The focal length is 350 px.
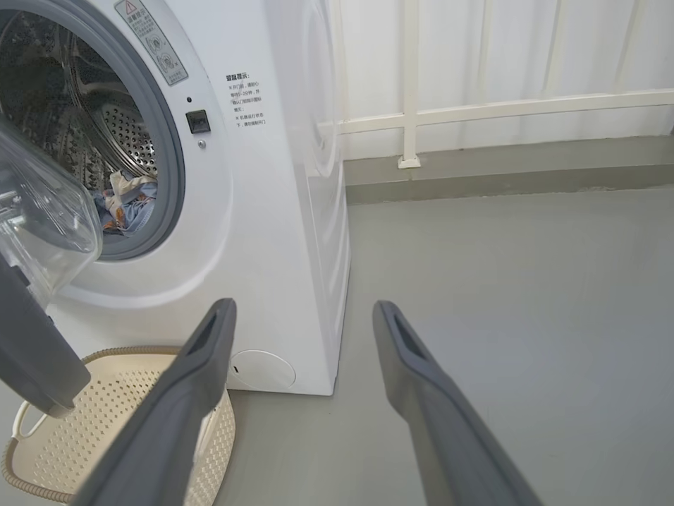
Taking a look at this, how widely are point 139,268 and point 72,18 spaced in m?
0.293

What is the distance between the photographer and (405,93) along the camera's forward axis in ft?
3.222

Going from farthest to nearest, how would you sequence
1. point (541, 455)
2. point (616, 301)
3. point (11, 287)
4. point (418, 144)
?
point (418, 144) > point (616, 301) > point (541, 455) > point (11, 287)

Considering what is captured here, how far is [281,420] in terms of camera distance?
524 millimetres

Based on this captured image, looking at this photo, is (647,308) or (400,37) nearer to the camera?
(647,308)

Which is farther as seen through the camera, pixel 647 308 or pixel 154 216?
pixel 647 308

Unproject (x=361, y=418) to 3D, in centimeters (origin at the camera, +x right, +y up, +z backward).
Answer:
(3.5, -24.3, -51.6)

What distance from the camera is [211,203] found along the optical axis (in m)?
0.379

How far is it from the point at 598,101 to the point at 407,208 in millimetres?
574

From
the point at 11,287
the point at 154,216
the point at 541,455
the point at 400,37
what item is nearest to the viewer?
the point at 11,287

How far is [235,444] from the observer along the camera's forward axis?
1.628 feet

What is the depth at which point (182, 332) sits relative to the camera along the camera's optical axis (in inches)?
18.79

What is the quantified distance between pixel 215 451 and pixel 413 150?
3.074 ft

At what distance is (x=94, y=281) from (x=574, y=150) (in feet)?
4.117

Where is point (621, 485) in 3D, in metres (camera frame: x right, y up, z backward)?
(0.324, -0.265, -0.416)

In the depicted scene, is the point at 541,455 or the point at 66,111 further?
the point at 66,111

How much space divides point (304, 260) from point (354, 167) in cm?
79.6

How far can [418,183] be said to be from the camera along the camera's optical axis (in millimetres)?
1026

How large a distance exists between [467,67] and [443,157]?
0.877ft

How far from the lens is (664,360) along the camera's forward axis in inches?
21.52

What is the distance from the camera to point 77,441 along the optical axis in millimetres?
476

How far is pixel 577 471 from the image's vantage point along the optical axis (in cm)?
43.5

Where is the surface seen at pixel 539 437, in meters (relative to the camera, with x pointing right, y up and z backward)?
(0.260, -0.238, -0.473)
